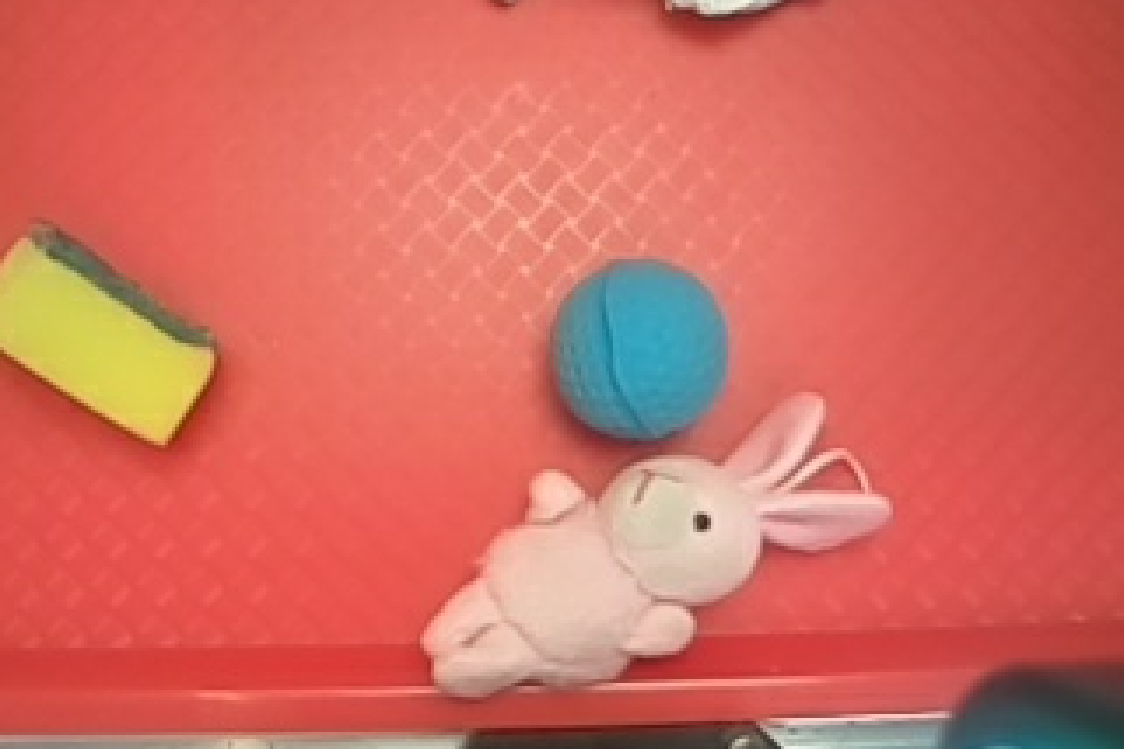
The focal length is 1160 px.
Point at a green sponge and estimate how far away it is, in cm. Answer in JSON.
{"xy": [89, 337], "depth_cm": 25.6}
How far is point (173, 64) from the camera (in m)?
0.29
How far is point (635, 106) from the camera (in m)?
0.29
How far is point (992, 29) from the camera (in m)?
0.29
